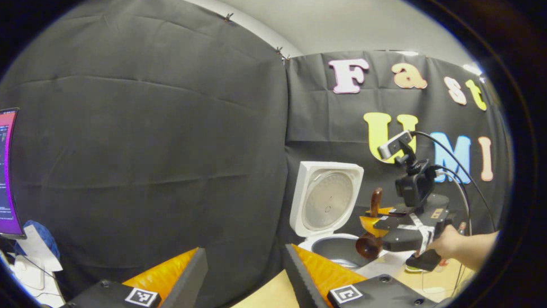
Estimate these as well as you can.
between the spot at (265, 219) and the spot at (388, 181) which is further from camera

the spot at (265, 219)

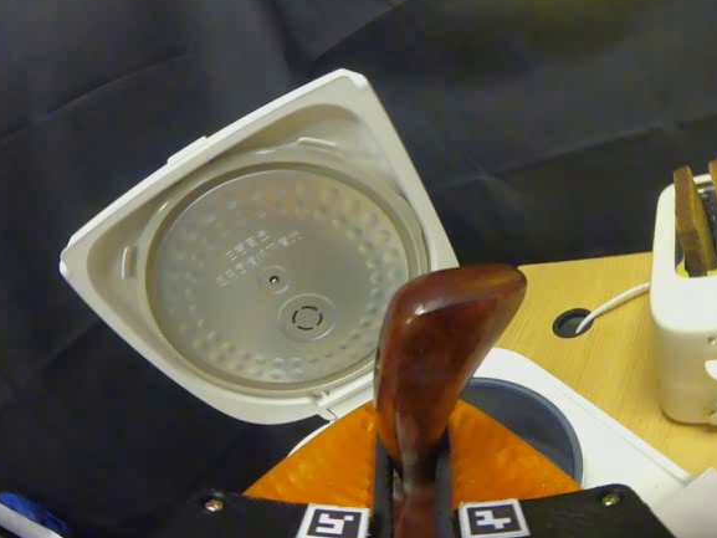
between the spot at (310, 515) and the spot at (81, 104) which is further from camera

the spot at (81, 104)

